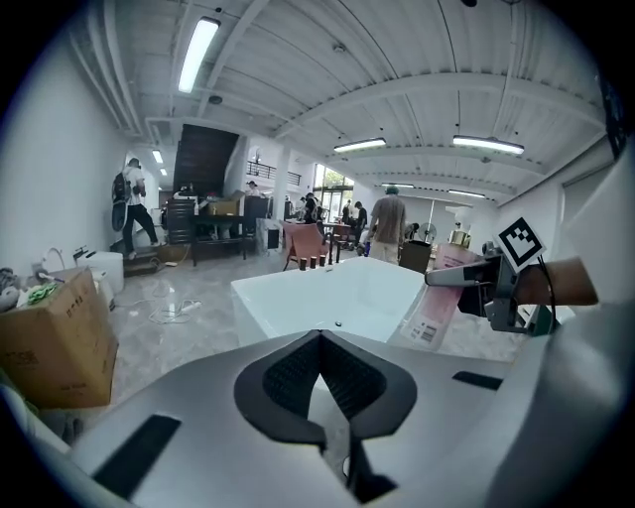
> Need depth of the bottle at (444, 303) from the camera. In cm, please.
19.9 cm.
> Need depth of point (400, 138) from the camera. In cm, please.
250.7 cm.
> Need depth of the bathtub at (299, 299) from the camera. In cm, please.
105.7 cm.
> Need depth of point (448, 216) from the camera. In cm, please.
465.5 cm.
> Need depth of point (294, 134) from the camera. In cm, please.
306.4 cm.
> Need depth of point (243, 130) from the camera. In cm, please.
246.5 cm.
